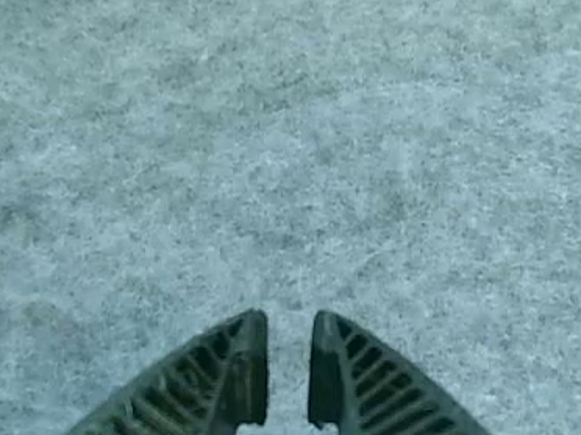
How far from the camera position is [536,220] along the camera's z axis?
0.180 meters

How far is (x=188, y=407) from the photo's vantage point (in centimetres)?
10.4

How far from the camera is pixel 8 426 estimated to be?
161 mm

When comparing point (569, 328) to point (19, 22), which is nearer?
point (569, 328)

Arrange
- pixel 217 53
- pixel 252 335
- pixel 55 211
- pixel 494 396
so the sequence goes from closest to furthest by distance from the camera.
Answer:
pixel 252 335 < pixel 494 396 < pixel 55 211 < pixel 217 53

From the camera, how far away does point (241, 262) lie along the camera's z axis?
17.7 cm

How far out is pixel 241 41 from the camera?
0.205m

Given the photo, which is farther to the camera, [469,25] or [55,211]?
[469,25]

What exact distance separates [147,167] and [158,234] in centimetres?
2.0

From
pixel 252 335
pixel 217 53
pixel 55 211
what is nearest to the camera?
pixel 252 335

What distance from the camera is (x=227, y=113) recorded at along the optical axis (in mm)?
195

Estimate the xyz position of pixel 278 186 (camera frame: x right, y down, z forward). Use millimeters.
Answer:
(-3, -8, 186)

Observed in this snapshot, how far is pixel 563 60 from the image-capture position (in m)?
0.201

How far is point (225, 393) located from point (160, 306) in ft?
0.229

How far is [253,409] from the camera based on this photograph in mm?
116

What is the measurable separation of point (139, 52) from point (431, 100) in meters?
0.085

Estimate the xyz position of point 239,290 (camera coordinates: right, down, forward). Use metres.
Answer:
(-0.012, 0.018, 0.174)

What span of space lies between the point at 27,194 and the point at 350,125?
3.44 inches

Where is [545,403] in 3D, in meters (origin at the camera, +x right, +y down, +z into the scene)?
(0.059, 0.043, 0.162)

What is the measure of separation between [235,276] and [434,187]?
0.057 meters

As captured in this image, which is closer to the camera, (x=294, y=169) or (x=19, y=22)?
(x=294, y=169)

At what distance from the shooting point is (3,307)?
17.3 cm
